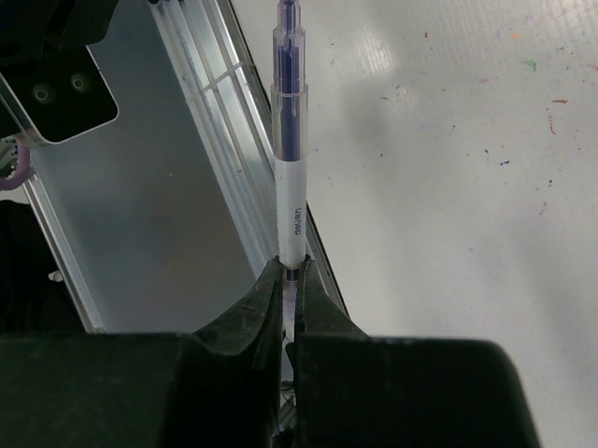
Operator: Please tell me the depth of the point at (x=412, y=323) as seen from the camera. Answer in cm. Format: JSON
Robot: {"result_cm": 35}
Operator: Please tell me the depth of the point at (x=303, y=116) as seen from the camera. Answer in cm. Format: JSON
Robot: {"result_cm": 10}
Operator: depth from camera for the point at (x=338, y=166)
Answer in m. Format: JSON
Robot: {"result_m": 0.35}
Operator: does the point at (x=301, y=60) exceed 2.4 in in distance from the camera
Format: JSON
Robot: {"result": true}
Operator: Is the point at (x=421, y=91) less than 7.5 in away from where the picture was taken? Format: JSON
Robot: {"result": false}
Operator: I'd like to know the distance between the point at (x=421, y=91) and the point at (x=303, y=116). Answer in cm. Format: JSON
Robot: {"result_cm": 23}
